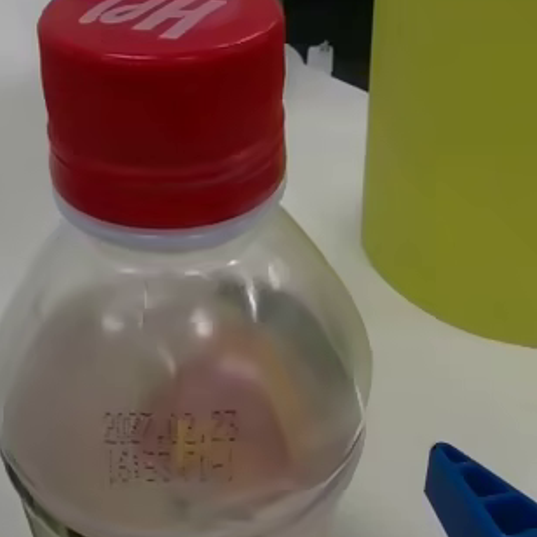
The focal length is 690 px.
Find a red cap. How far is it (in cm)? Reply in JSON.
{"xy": [164, 95], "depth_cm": 7.6}
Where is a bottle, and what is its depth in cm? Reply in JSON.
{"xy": [178, 408], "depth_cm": 9.7}
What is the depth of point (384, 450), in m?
0.29
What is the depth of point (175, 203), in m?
0.08
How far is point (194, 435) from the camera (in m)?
0.10
